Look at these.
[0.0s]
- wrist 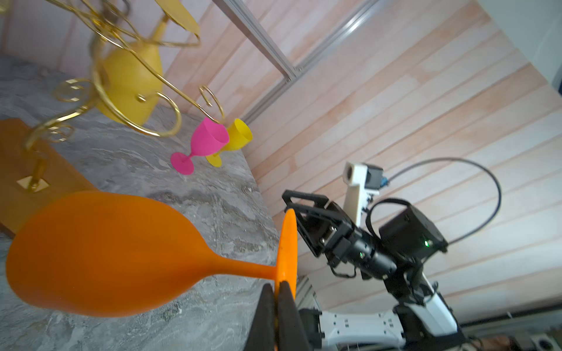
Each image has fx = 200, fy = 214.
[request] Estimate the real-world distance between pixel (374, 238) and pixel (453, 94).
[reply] 64 cm.
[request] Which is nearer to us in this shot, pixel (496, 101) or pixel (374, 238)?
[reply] Pixel (374, 238).
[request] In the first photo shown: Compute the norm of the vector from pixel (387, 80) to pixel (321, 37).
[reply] 30 cm.
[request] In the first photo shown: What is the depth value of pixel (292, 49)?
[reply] 76 cm.
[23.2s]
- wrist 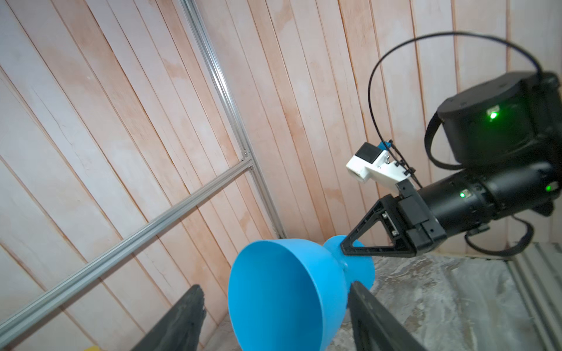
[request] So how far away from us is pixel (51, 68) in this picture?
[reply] 43 cm.
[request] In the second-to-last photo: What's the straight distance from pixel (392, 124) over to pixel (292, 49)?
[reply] 46 cm.
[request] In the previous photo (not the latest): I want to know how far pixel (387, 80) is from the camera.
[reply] 73 cm.
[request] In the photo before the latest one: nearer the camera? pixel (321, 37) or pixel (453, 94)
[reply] Pixel (453, 94).
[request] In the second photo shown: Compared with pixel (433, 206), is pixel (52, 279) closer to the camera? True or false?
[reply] False.
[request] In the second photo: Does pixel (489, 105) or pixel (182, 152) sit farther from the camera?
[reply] Pixel (182, 152).
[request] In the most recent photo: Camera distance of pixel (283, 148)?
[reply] 76 cm.
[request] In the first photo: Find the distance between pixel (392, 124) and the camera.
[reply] 72 cm.
